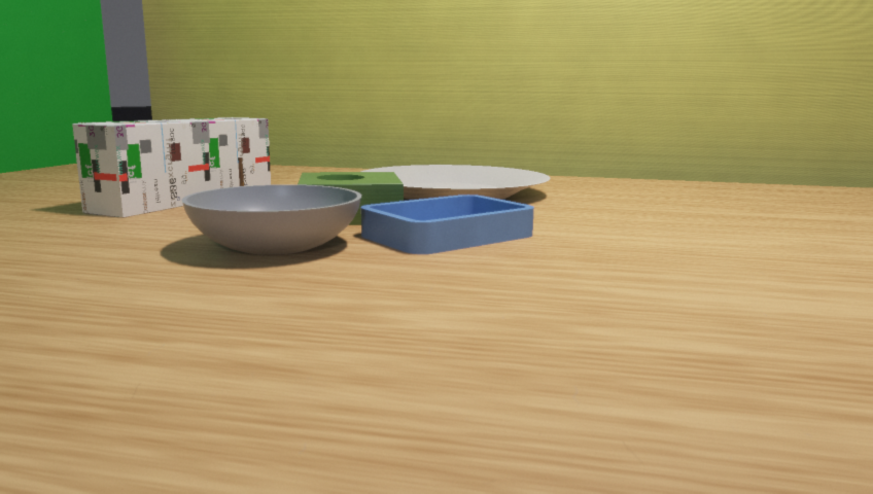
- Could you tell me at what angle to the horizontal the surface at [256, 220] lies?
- 74 degrees
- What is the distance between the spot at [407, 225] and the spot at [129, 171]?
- 27.7 centimetres
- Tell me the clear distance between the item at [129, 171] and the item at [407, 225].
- 21.8 centimetres
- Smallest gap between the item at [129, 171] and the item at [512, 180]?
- 10.0 centimetres
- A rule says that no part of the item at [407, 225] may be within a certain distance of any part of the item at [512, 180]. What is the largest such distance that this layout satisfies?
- 5.1 centimetres
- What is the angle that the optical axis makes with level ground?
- 13 degrees
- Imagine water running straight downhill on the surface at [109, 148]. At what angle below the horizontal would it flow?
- 90 degrees
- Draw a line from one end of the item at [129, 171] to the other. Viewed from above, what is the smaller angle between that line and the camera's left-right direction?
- 66 degrees
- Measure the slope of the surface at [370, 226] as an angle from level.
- 90 degrees
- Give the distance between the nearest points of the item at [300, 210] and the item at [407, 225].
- 0.9 centimetres
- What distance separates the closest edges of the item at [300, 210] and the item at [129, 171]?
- 12.3 centimetres
